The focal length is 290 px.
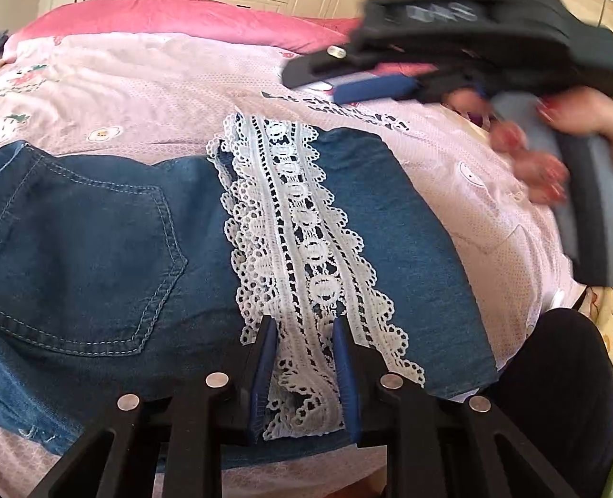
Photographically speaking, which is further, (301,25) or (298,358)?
(301,25)

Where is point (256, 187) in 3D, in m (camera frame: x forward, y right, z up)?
(0.157, -0.027, 0.034)

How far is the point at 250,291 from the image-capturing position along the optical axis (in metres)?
0.127

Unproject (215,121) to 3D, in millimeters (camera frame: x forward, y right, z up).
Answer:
(276, -95, 134)

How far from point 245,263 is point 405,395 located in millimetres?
92

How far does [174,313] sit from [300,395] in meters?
0.062

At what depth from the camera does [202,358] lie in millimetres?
106

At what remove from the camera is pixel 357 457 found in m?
0.115

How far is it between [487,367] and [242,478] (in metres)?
0.152

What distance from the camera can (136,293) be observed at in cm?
11.2

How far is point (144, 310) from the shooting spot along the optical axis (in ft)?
0.357

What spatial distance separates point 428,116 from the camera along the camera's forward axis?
0.550 m

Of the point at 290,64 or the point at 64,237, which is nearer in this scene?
the point at 64,237

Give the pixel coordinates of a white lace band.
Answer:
(298, 247)

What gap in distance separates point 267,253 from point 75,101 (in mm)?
331

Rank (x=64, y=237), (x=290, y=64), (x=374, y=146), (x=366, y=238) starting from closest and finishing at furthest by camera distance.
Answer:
(x=64, y=237)
(x=290, y=64)
(x=366, y=238)
(x=374, y=146)

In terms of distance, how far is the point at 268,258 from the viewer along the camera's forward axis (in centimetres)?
13.2

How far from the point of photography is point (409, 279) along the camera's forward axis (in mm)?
166
